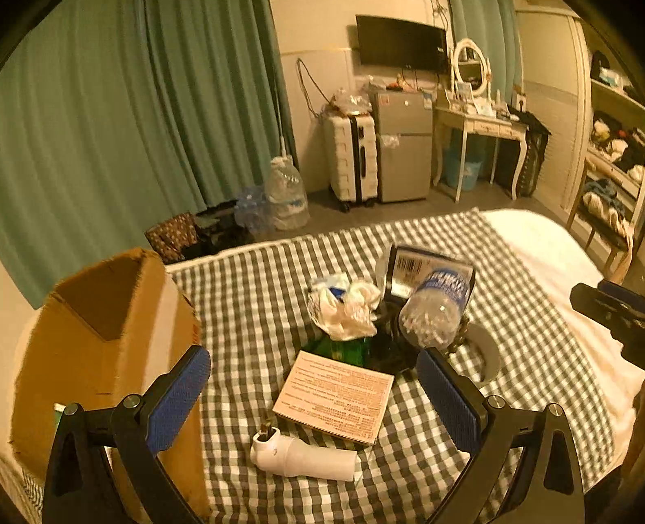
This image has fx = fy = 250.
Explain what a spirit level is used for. It is used to check whether a surface is perfectly horizontal or vertical.
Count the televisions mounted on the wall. One television
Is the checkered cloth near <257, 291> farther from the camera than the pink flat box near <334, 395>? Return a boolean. true
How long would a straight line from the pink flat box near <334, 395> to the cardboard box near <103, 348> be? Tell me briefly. ~37.8 cm
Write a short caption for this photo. Assorted items on a checkered bedspread in a lived-in bedroom.
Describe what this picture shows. A gripper reaches over a bed with a checkered cover holding an open cardboard box, a plastic bottle, a flat box and other items, with a suitcase, small fridge and vanity table behind.
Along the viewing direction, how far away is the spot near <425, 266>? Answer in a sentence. I'd say 27.6 cm.
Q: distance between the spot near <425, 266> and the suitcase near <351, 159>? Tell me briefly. 130.6 cm or so.
